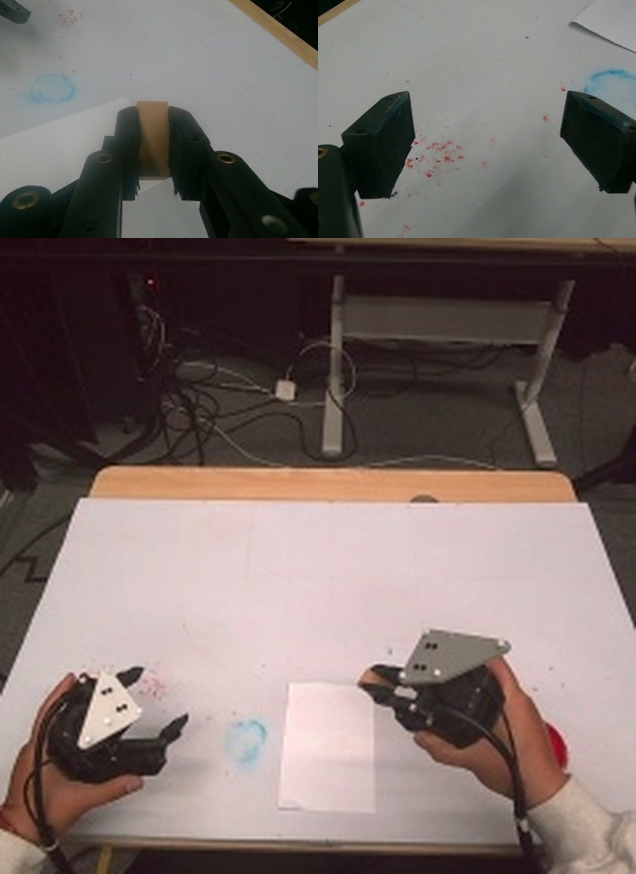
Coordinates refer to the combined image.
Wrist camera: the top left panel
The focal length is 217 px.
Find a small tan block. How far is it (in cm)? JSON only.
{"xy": [153, 142], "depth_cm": 9.6}
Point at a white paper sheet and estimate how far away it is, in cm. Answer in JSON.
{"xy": [58, 144], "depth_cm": 21.0}
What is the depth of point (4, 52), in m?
0.27
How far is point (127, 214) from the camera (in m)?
0.18
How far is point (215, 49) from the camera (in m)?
0.34
